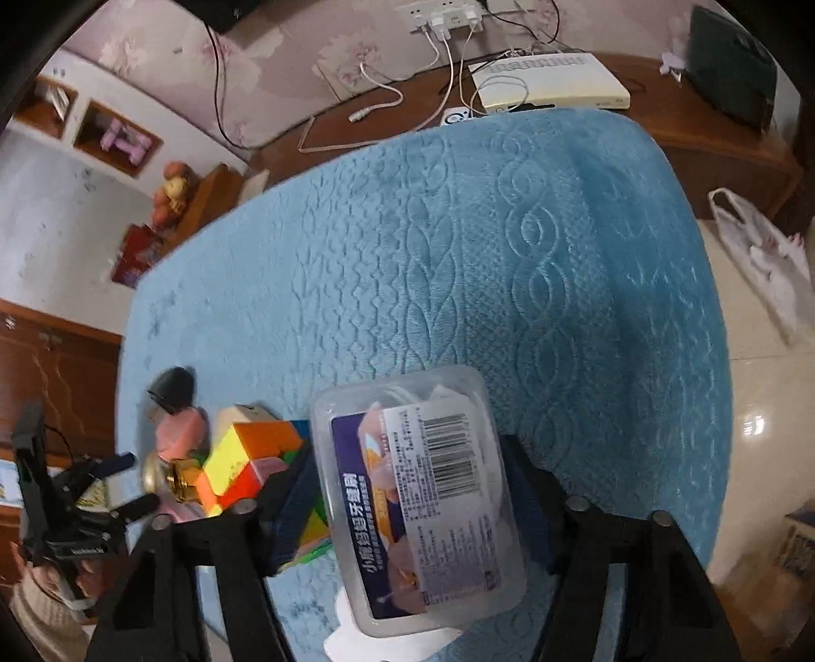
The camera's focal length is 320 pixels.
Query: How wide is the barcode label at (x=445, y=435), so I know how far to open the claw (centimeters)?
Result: ~1.3cm
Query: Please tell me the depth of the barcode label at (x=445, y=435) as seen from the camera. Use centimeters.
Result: ~9.3cm
